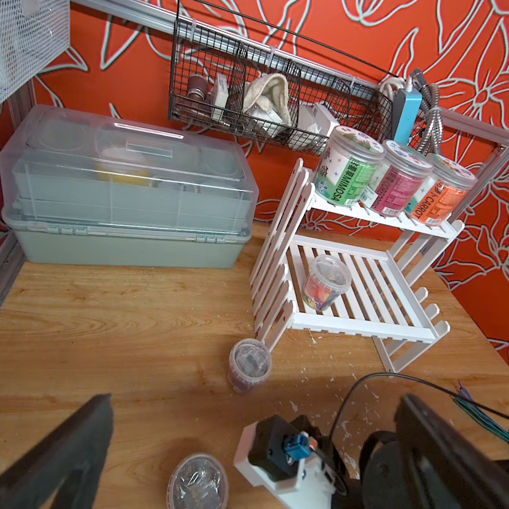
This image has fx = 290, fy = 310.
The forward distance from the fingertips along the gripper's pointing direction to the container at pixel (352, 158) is 34.1 centimetres.
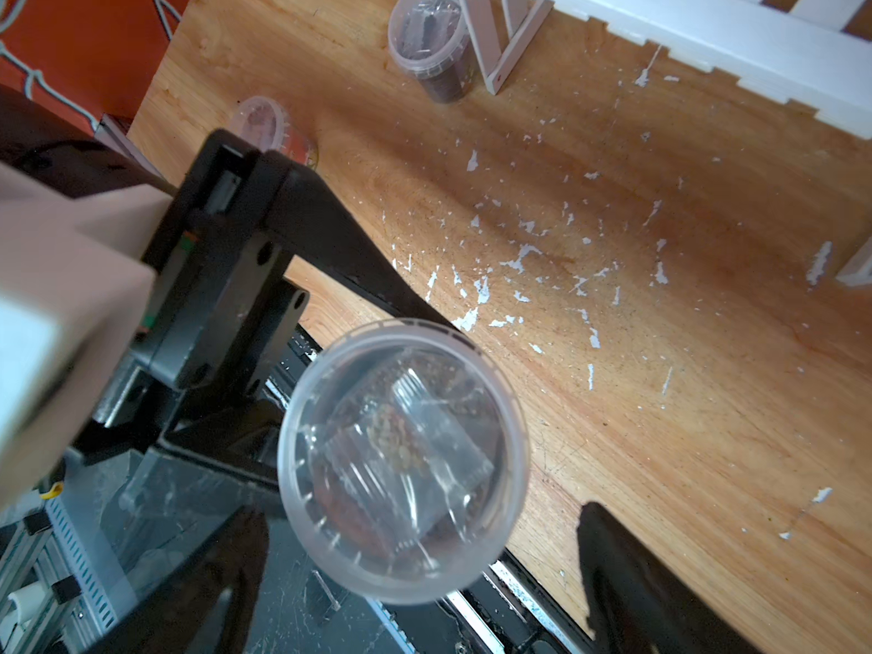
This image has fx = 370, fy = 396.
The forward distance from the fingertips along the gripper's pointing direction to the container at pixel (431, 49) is 29.5 centimetres.
